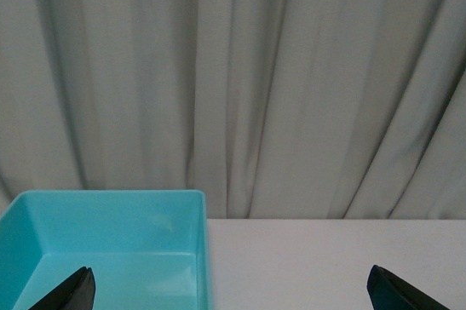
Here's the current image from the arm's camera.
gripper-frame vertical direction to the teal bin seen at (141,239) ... Down.
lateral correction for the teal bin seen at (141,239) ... Left.
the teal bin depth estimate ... 476 mm.
